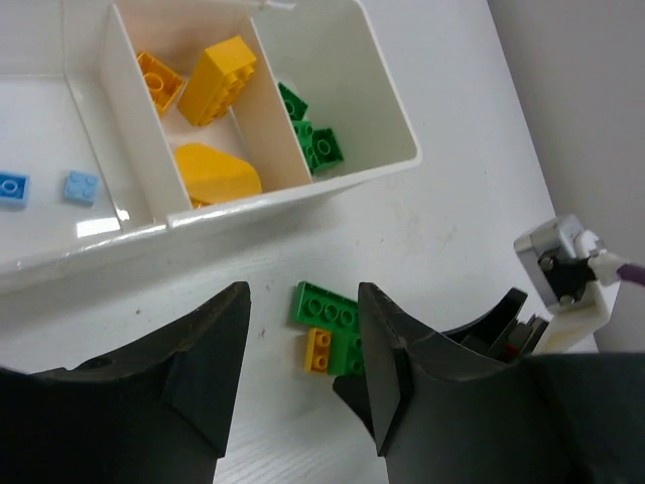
Q1. Suppose the image is mirrored across its vertical midline. Is the yellow studded plastic brick at 223,71 then left or right of centre?
A1. right

Q2. A point further along the ray from the tiny pale blue brick at 82,187 past the yellow studded plastic brick at 223,71 lies on which side of the yellow studded plastic brick at 223,71, left or right?
A2. right

Q3. Which half of the picture would contain the tiny pale blue brick at 82,187, left or right, after a flip that keeps the left and right edges where they are?
A3. left

